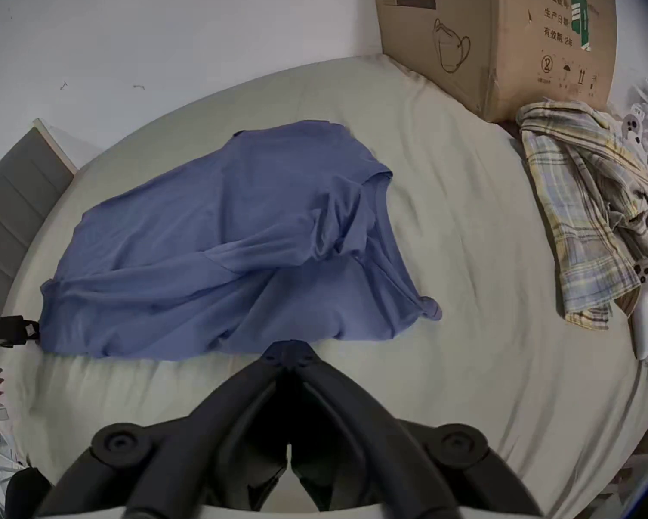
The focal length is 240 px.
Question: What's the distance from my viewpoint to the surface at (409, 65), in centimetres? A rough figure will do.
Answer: Estimated at 54 cm.

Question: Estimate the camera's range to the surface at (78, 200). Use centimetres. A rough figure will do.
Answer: Maybe 48 cm.

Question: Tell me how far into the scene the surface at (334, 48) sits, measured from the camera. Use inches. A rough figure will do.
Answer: It's about 25 in away.

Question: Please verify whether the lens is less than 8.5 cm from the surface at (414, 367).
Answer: no

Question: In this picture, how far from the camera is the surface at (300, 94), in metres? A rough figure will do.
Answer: 0.49 m.

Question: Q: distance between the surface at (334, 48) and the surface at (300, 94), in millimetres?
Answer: The distance is about 384 mm.

